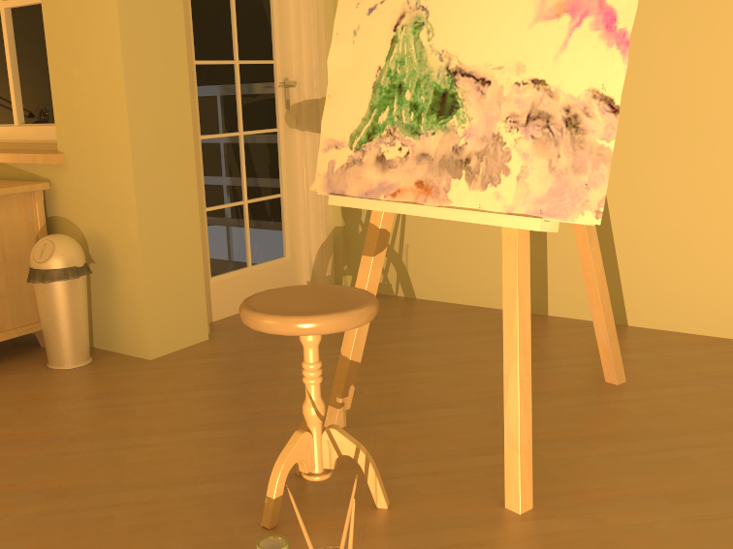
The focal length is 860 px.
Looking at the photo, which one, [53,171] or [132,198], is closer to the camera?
[132,198]

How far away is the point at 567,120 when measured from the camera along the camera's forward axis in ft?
6.64

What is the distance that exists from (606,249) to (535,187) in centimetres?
181

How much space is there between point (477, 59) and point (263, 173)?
2180 millimetres

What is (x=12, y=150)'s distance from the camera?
3888mm

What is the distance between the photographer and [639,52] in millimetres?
3545

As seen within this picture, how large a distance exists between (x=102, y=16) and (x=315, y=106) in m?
1.36

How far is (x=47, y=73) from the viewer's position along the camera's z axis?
3.74 metres

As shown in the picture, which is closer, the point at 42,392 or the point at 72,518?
the point at 72,518

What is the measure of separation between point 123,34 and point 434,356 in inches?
68.0

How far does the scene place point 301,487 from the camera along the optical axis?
91.8 inches

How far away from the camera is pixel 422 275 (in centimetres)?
433

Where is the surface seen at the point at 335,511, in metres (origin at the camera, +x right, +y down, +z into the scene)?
(-0.08, 0.61, 2.19)

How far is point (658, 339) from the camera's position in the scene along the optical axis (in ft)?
11.7

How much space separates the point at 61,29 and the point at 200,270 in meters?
1.12

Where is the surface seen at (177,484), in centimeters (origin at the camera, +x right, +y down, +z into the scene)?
(-53, 59, 236)

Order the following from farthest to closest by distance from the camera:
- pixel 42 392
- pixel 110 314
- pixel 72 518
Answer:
1. pixel 110 314
2. pixel 42 392
3. pixel 72 518

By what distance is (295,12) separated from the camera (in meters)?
4.28

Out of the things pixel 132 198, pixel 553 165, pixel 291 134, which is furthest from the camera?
pixel 291 134

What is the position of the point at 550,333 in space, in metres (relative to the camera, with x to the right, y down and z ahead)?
(0.78, 0.25, 3.70)

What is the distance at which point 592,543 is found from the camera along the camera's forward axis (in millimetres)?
2022

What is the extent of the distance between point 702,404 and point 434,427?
895mm
